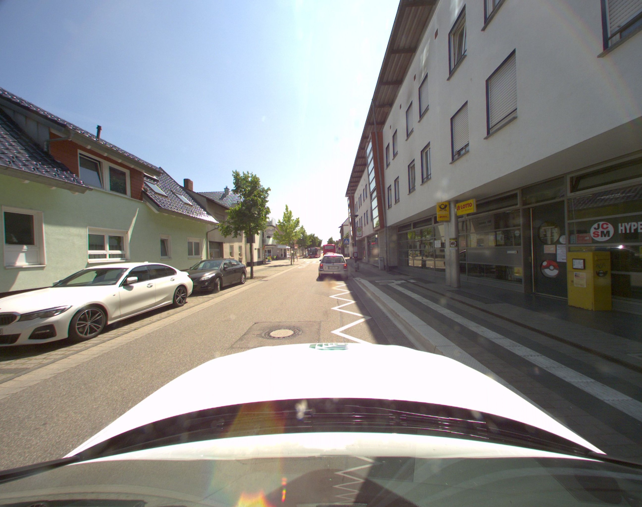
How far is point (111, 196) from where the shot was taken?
10.6 m

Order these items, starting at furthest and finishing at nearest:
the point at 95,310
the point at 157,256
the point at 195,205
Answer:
the point at 195,205 > the point at 157,256 > the point at 95,310

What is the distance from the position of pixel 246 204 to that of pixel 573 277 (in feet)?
48.6

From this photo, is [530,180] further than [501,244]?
No

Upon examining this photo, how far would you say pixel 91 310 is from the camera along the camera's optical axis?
15.5 feet

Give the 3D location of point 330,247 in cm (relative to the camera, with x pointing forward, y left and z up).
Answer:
(4767, -93, 86)

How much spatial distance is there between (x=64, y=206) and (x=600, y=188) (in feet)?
51.4

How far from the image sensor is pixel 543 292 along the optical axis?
655 centimetres

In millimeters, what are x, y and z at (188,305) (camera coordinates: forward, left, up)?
(7660, 4355, -1686)

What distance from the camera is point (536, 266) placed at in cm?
675

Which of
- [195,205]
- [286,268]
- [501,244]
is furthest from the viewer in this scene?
[286,268]

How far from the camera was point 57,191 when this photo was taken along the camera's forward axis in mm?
8469

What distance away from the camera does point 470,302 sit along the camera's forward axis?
6.01m

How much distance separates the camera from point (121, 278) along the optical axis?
5.83 meters

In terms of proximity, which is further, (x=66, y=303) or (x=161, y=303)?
(x=161, y=303)

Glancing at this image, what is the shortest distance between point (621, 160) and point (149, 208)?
1734 cm

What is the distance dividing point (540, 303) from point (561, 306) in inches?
13.8

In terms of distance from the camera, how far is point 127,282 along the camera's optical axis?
5622 millimetres

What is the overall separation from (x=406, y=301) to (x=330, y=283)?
19.1ft

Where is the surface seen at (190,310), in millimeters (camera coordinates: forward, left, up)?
(7105, 3994, -1691)

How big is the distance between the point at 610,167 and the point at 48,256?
15740 millimetres

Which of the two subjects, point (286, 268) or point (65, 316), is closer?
point (65, 316)

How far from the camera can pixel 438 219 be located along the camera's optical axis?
336 inches
